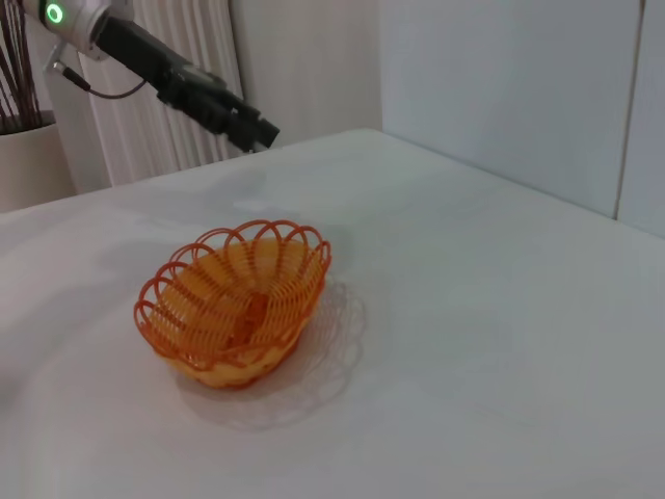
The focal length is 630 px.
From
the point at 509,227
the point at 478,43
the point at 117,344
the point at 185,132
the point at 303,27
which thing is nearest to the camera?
the point at 117,344

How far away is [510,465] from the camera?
0.316 m

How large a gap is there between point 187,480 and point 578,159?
439 millimetres

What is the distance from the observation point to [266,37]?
1.521 metres

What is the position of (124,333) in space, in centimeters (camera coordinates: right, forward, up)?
(-15.8, 46.4, -6.0)

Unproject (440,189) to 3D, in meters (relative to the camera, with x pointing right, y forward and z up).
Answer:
(0.106, 0.661, 0.064)

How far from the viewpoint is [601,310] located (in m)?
0.432

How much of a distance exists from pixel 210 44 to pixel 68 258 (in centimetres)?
117.4

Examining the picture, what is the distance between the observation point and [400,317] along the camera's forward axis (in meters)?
0.447

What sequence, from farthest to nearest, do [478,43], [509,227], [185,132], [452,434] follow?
1. [185,132]
2. [478,43]
3. [509,227]
4. [452,434]

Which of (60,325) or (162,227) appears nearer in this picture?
(60,325)

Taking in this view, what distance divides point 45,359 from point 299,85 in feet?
3.642

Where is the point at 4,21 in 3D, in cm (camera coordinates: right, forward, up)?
(-80.2, 151.8, 55.1)

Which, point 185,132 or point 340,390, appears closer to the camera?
point 340,390

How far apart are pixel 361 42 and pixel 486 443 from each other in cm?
95.5

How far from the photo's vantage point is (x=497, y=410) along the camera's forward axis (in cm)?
35.2

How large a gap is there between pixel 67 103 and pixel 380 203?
3.980ft

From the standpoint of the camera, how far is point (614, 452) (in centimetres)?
31.8

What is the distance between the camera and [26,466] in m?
0.349

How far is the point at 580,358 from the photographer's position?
1.272 feet

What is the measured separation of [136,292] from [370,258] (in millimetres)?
196

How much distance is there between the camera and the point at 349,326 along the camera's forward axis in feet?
1.450
